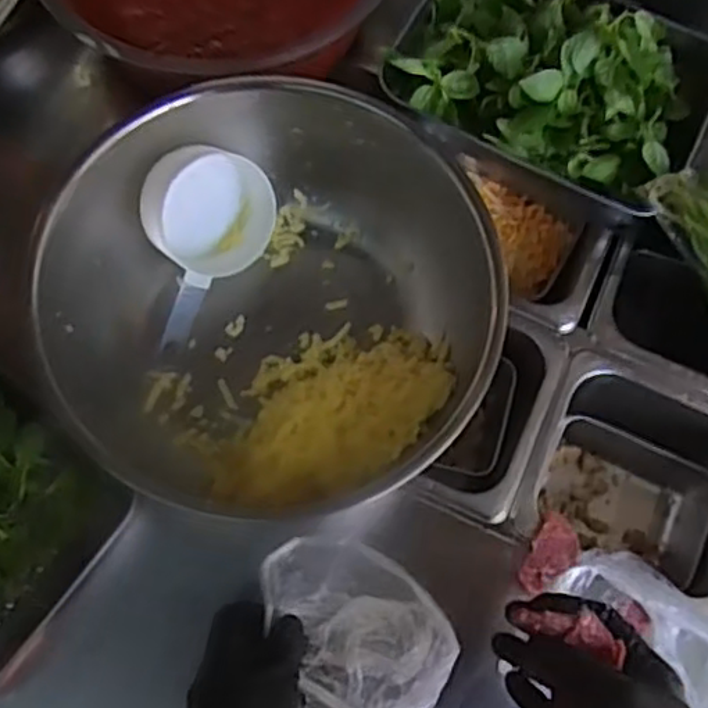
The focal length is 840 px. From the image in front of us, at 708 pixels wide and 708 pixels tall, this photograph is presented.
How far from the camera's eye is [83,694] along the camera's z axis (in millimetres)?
606

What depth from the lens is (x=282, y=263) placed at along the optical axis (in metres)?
0.664

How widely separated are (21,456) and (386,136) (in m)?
0.351

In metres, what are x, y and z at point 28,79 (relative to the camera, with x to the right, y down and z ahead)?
(-0.301, -0.253, 0.772)

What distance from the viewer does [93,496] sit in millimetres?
613

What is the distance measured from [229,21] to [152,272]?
0.215 metres

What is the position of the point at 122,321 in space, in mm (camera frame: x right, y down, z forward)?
(-172, -24, 622)

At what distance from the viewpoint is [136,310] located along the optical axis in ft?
2.079

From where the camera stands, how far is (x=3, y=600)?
22.90 inches

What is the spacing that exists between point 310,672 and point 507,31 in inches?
20.57

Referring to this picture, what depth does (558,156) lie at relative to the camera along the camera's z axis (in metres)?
0.677

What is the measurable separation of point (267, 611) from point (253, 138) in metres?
0.351

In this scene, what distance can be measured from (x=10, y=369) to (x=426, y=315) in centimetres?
31.2

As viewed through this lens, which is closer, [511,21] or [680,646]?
[680,646]

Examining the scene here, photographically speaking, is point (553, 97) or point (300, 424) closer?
point (300, 424)

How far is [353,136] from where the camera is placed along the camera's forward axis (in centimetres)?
63.0

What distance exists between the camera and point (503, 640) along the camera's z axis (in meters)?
0.529

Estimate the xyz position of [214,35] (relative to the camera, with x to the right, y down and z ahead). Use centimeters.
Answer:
(-11.2, -25.5, 67.1)

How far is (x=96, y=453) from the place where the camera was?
20.49 inches

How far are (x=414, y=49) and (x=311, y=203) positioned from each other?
16.9cm

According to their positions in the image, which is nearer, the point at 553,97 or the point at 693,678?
the point at 693,678
